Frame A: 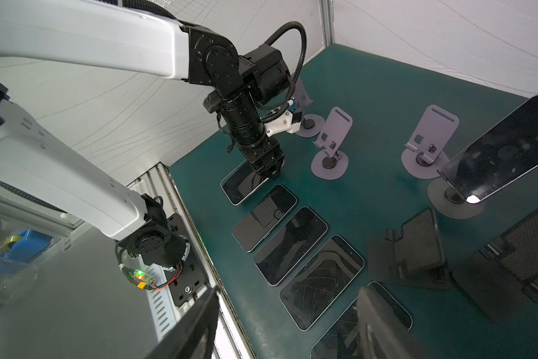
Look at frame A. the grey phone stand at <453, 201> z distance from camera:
371 millimeters
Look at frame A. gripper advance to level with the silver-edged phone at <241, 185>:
398 millimeters
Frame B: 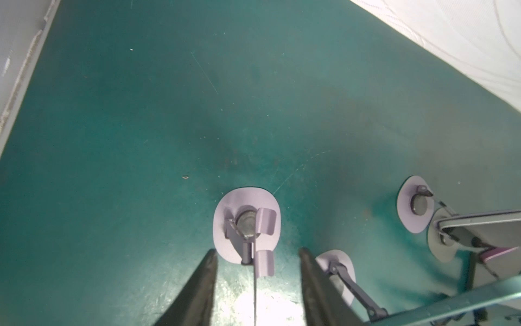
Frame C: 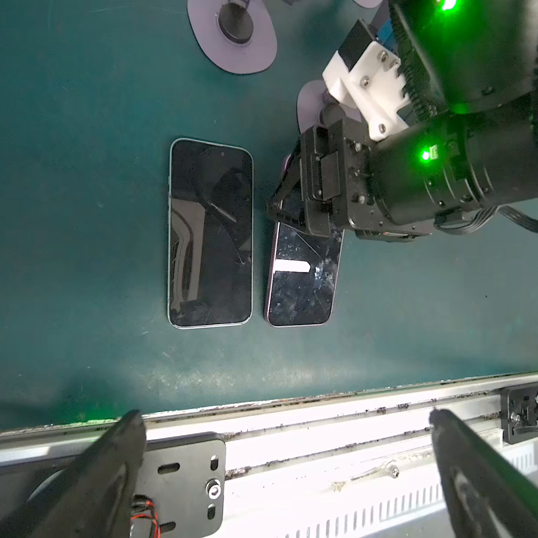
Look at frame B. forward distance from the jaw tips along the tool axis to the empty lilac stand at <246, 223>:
95 millimeters
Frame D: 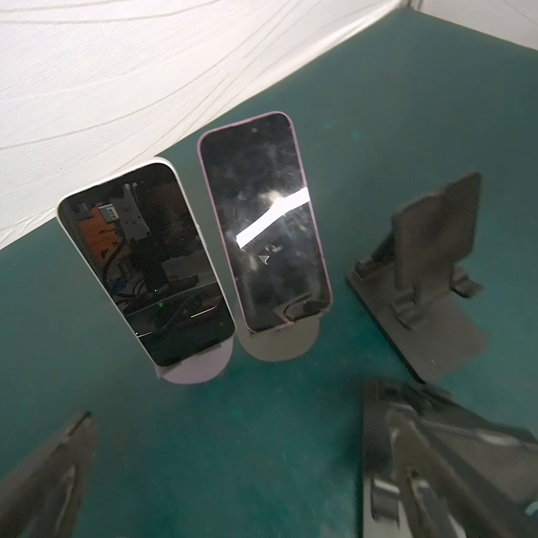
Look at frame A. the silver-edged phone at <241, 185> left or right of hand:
left
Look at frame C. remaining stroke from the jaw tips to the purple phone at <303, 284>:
193 millimeters
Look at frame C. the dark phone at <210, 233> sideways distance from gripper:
63 millimeters to the left
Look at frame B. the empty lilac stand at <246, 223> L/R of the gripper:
left
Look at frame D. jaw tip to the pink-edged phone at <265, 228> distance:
150 millimeters
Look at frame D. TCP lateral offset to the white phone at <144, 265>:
60 millimeters to the left
